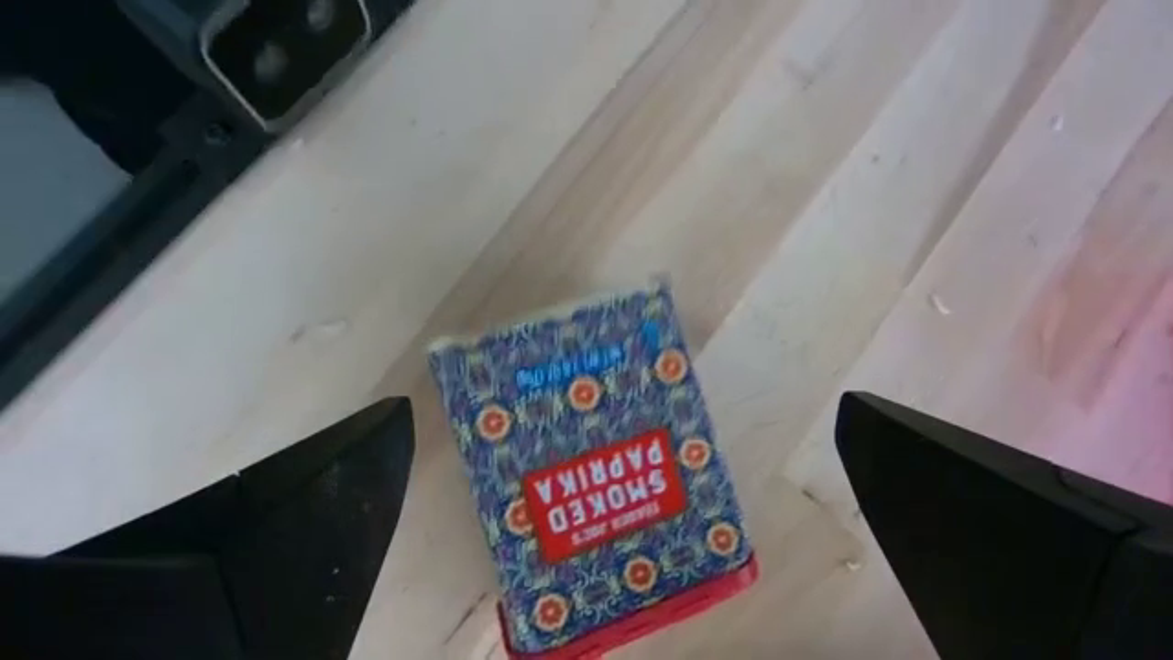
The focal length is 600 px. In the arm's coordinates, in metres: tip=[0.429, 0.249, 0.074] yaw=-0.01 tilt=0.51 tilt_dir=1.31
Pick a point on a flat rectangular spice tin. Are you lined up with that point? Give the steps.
Flat rectangular spice tin: pixel (596, 479)
Going straight down, the gripper lands at: (609, 426)
Offset right in the image ~ -0.003 m
Offset up in the image ~ -0.013 m
Image right, in the arm's axes = (cos(yaw), sin(yaw)) = (cos(-0.01), sin(-0.01)) = (1.000, -0.010)
Image up, in the arm's axes = (-sin(yaw), cos(yaw)) = (0.010, 1.000)
Move = offset right * image right + offset up * image up = -0.003 * (1.000, -0.010) + (-0.013) * (0.010, 1.000) = (-0.003, -0.013) m
Target = tip + move = (0.429, 0.249) + (-0.003, -0.013) = (0.426, 0.236) m
Length of the move = sqrt((-0.003)**2 + (-0.013)**2) = 0.013 m
Lined up (within 0.02 m)? 0.013 < 0.02, so yes
